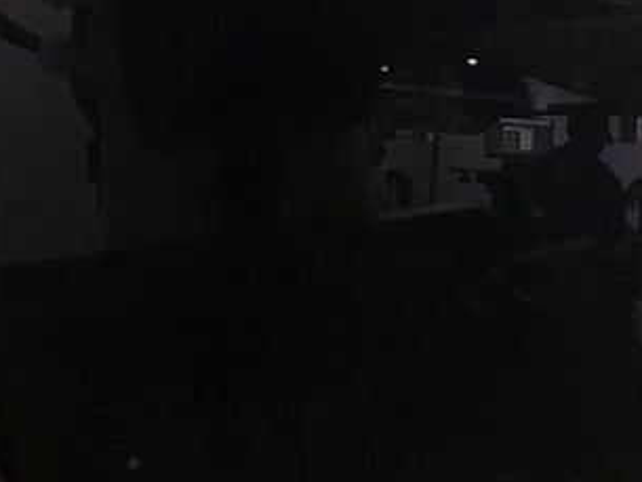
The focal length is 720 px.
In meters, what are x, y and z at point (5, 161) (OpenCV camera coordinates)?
(-0.028, -0.007, 0.059)

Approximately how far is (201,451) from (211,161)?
2.9cm

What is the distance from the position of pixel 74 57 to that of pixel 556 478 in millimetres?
58

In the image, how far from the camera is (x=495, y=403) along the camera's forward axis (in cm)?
6.2

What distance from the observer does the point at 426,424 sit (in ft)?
0.208

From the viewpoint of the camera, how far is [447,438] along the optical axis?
0.209 feet

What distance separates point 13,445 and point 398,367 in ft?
0.134

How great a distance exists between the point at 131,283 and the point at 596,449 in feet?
0.150

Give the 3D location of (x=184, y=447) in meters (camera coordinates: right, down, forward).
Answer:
(-0.014, 0.020, 0.068)

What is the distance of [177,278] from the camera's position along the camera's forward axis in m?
0.062

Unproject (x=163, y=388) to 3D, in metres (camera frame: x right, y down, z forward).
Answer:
(-0.015, 0.014, 0.066)

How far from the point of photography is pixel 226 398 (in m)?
0.066

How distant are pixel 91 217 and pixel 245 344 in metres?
0.017

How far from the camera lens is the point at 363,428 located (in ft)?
0.211

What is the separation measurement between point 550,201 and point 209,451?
0.040 meters

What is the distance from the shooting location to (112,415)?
0.221ft

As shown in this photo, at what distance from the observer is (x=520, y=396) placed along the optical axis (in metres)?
0.061

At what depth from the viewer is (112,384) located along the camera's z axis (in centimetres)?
6.6
